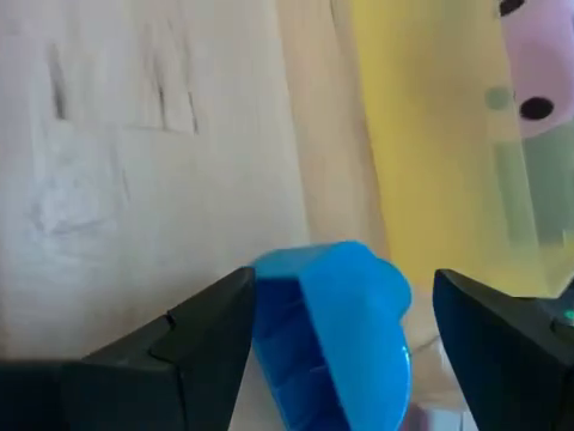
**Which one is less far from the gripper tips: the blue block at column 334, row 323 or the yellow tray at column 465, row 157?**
The blue block

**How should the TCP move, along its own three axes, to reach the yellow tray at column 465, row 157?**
5.3 cm right / 2.3 cm up / 6.1 cm forward

